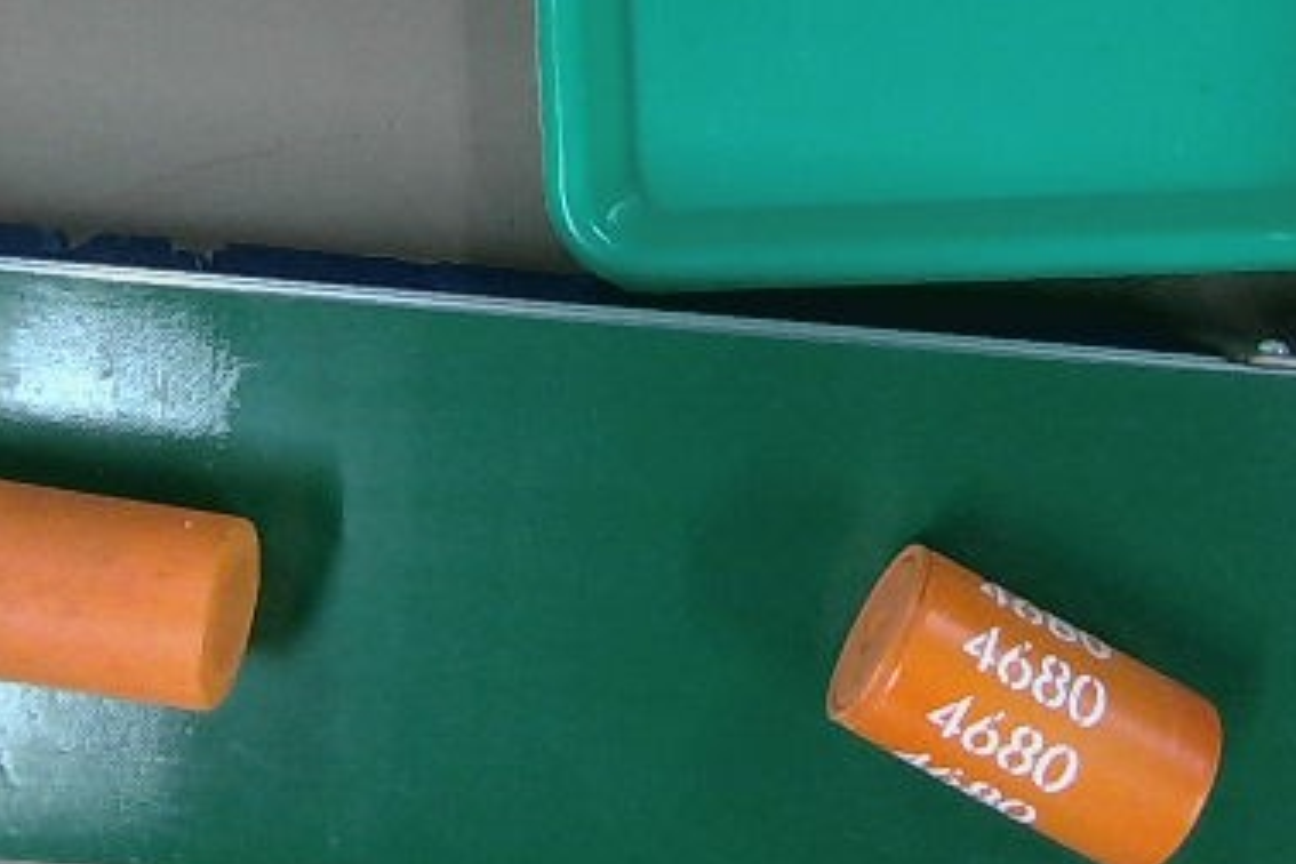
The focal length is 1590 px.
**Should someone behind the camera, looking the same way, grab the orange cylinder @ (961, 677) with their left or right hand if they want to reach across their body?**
left

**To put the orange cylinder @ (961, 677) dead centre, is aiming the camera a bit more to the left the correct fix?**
no

